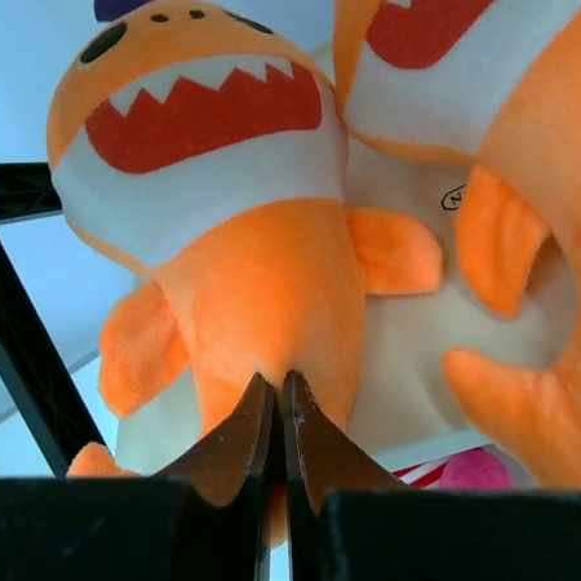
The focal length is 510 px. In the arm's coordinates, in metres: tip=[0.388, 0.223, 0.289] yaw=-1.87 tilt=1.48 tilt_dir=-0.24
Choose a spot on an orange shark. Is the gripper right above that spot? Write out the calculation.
Orange shark: at (571, 102)
Going straight down, the gripper lands at: (281, 382)
Error right in the image ≈ 0.093 m
Error up in the image ≈ 0.039 m
Image right, in the arm's axes = (cos(yaw), sin(yaw)) = (cos(-1.87), sin(-1.87)) = (-0.295, -0.956)
Image up, in the arm's axes = (-sin(yaw), cos(yaw)) = (0.956, -0.295)
Move = error right · image right + error up · image up = 0.093 · (-0.295, -0.956) + 0.039 · (0.956, -0.295) = (0.010, -0.100) m
New position = tip + move = (0.388, 0.223) + (0.010, -0.100) = (0.398, 0.123) m
Length of the move = √(0.010² + (-0.100)²) = 0.100 m
Lined up (within 0.02 m)? 0.100 ≥ 0.02, so no
